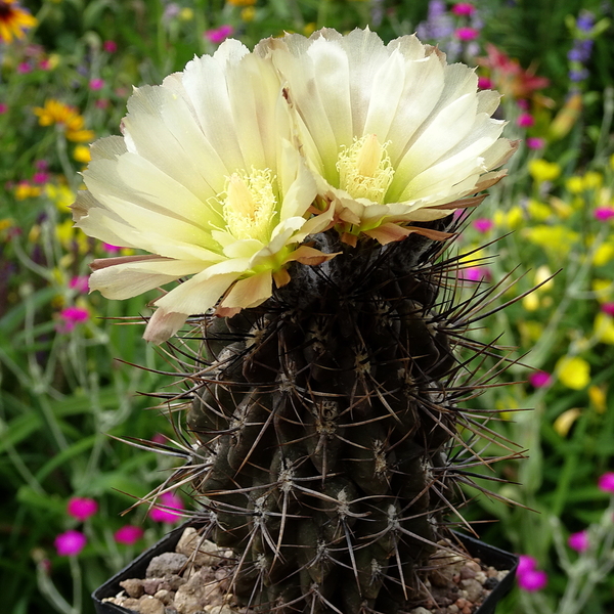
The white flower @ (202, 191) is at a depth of 20.0 cm.
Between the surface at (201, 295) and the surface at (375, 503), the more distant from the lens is the surface at (375, 503).
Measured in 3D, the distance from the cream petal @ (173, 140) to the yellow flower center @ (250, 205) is 1.9 cm.
